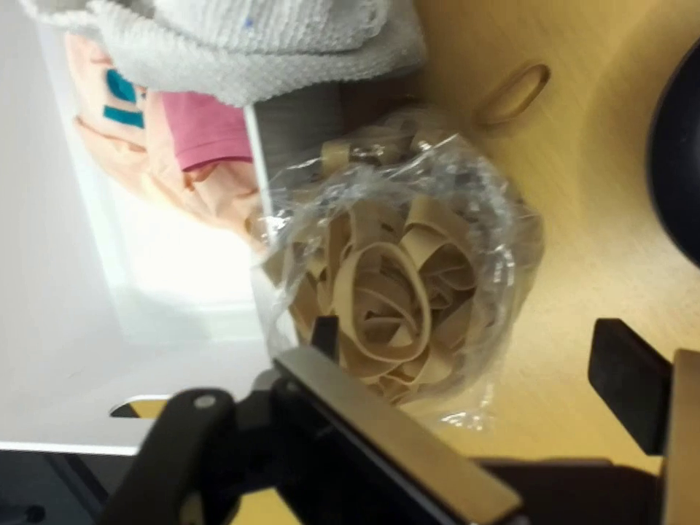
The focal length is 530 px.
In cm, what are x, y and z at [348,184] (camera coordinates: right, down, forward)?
(-0.1, -3.5, 24.2)

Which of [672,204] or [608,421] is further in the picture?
[608,421]

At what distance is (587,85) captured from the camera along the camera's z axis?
353 mm

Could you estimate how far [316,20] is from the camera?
0.254 meters

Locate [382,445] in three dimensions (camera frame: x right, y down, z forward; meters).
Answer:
(0.005, 0.030, 0.088)

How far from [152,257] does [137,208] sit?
46mm

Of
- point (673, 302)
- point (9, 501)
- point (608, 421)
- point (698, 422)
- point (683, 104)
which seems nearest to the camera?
point (698, 422)

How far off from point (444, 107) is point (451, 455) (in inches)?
13.33

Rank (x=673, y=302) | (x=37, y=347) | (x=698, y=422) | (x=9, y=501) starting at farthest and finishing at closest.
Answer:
1. (x=9, y=501)
2. (x=37, y=347)
3. (x=673, y=302)
4. (x=698, y=422)

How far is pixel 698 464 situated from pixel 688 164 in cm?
31.8

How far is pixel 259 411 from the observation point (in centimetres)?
11.4

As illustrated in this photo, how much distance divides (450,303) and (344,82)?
24.7 centimetres

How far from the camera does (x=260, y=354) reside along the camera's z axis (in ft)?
1.527

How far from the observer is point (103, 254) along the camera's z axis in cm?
51.7

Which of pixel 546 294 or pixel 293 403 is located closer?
pixel 293 403

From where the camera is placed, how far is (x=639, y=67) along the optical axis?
13.39 inches

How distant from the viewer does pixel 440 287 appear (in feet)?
0.713

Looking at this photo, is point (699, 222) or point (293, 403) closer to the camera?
point (293, 403)

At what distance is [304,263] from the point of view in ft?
0.779

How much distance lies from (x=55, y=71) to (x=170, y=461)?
482 mm

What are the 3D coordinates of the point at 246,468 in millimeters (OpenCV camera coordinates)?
(-21, 43, 111)

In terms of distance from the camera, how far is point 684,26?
1.068ft
